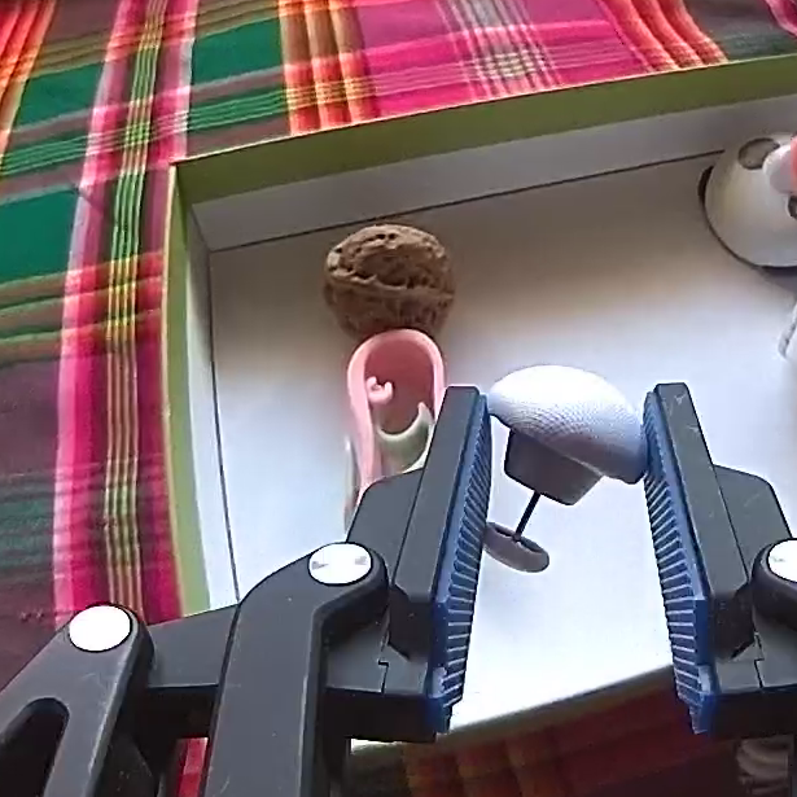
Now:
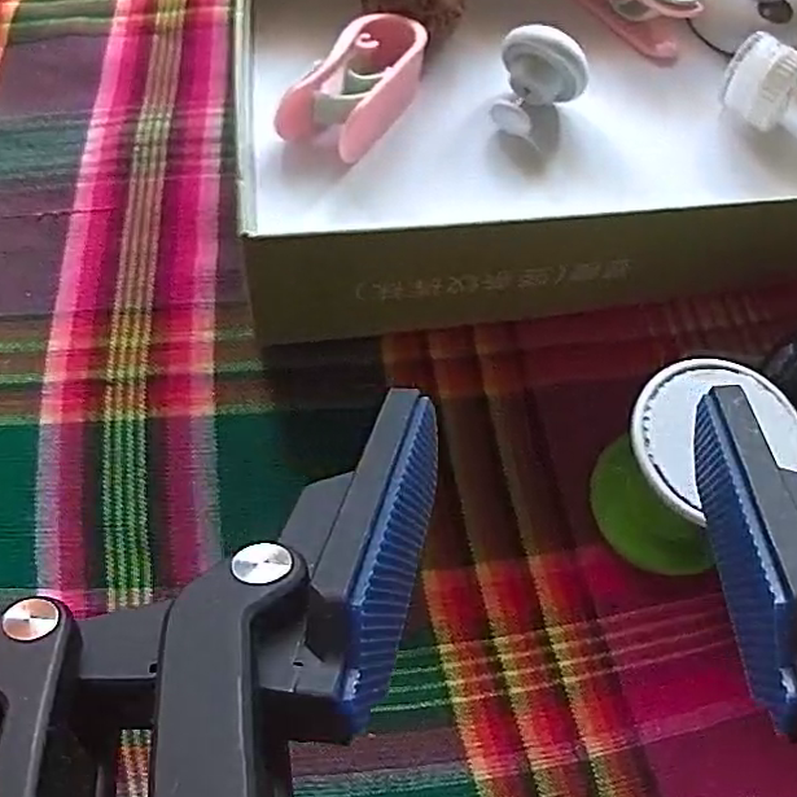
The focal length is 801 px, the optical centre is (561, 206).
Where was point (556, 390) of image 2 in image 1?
[604, 795]
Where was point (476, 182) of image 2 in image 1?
hidden
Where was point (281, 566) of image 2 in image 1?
on the gripper
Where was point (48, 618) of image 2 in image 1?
on the gripper
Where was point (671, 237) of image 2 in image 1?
hidden
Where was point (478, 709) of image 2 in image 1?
out of view
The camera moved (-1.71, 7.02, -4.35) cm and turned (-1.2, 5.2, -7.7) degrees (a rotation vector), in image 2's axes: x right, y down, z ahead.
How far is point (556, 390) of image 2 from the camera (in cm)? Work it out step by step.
Match in image 1: (604, 795)
Lens distortion: too large to triangulate
Depth by eye: about 16.8 cm
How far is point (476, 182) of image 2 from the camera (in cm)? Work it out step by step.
Match in image 1: hidden, so can't triangulate
Depth by eye: about 20.3 cm
